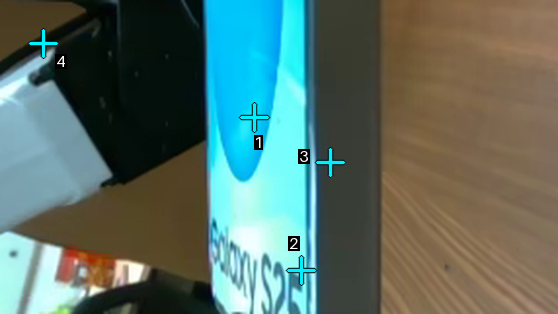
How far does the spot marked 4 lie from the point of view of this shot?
Roughly 27.5 centimetres
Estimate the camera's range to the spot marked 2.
Roughly 6.4 centimetres
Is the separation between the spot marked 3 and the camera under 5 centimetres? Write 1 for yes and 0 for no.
0
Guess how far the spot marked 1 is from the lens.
Roughly 8.2 centimetres
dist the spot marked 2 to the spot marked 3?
Roughly 1.2 centimetres
